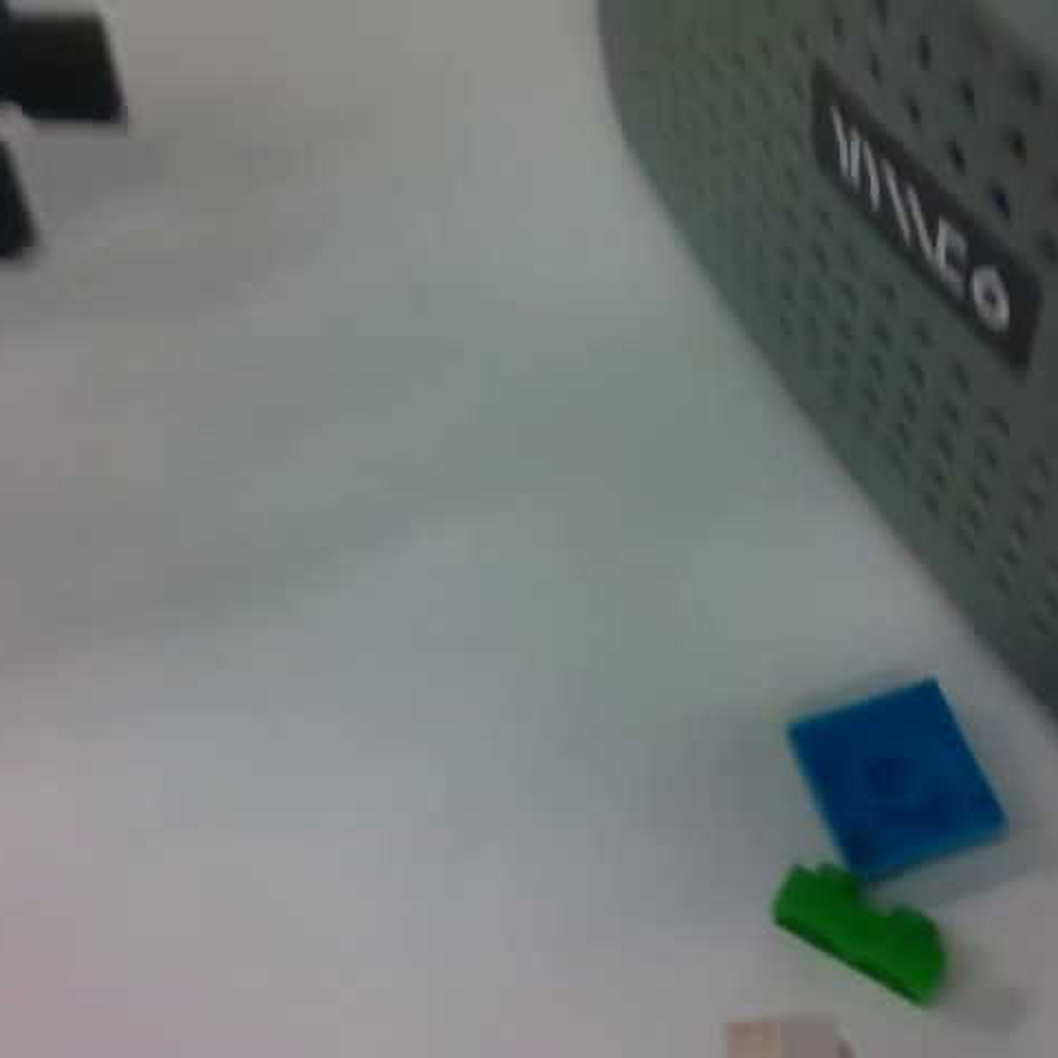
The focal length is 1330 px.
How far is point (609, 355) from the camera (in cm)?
34.2
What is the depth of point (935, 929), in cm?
25.2
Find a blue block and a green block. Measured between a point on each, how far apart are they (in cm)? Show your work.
Blue block: at (904, 794), depth: about 26.8 cm
Green block: at (889, 946), depth: about 24.7 cm
Offset in the image plane: about 2.6 cm
Depth offset = 26.8 - 24.7 = 2.1 cm
Total distance = sqrt(offset in the image plane^2 + depth offset^2) = sqrt(2.6^2 + 2.1^2) = 3.3 cm
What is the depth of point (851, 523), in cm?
30.7
